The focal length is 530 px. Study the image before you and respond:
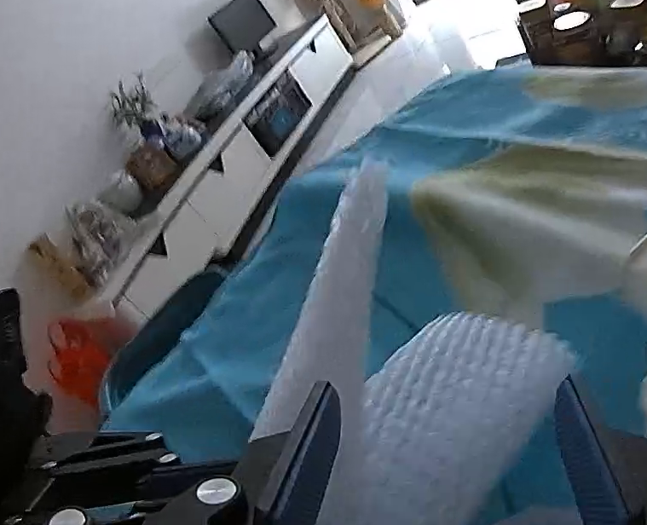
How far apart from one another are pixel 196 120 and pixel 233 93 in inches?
8.69

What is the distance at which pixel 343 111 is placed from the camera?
8.368 feet

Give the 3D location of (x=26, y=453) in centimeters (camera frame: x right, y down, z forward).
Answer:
(-13.5, 8.0, 19.2)

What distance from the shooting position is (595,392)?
0.17 metres

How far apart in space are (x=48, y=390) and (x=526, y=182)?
1.78 m

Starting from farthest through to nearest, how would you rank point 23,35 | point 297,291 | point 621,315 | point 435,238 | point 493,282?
point 23,35 → point 297,291 → point 435,238 → point 493,282 → point 621,315

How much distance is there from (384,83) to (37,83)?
1657 mm

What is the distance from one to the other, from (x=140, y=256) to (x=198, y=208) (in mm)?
313

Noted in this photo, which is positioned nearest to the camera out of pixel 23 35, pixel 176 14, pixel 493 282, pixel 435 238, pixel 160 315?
pixel 493 282

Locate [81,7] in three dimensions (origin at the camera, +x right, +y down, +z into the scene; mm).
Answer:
(-1102, -1059, 1891)

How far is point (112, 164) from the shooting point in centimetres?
197.7

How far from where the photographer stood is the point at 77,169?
184.6 cm

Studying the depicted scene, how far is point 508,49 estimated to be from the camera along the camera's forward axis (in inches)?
82.14

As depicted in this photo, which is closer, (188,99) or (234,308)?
(234,308)

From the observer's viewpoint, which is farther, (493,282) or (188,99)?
(188,99)

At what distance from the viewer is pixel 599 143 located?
255 mm

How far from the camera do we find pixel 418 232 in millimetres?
285

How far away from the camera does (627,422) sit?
6.02 inches

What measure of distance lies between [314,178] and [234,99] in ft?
6.67

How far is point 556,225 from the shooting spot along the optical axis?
0.733 ft

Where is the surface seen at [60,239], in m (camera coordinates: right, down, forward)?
(-0.984, -0.080, 1.758)

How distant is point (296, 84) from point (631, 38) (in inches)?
72.75
